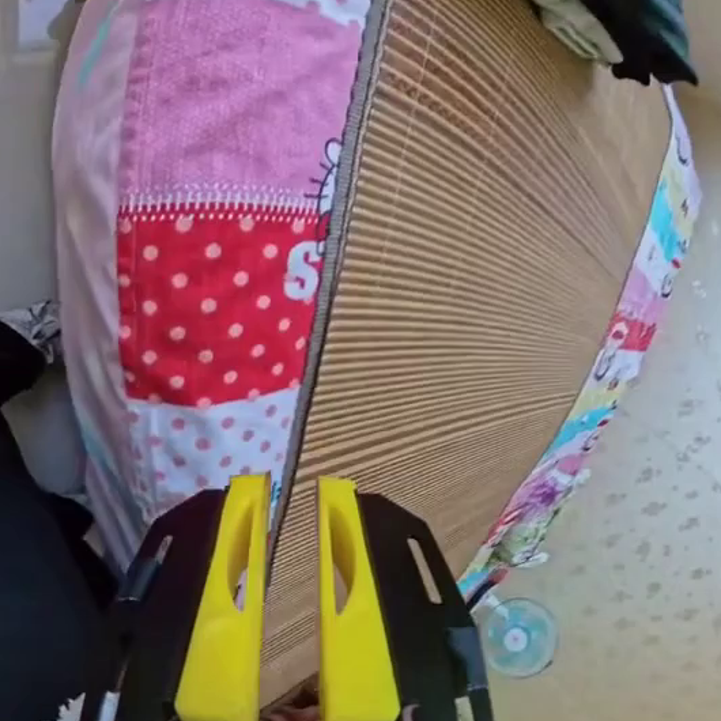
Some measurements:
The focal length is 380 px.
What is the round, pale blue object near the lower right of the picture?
It appears to be an electric fan.

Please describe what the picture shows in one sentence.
A black and yellow gripper is held over a brown slatted mat edged with colorful patchwork fabric, with dark clothing nearby.

Would you say the bamboo mat seen at (x=484, y=256) or the point at (x=168, y=161) is farther from the camera?
the bamboo mat seen at (x=484, y=256)

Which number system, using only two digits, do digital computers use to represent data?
The binary system

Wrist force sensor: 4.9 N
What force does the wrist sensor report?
4.9 N

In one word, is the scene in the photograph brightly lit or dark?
Bright

I'd like the distance from the camera to the point at (x=279, y=323).
I'd estimate 23.8 centimeters.

How far is the point at (x=514, y=362) from where the picture was taken?
Estimated at 53.1 centimeters.

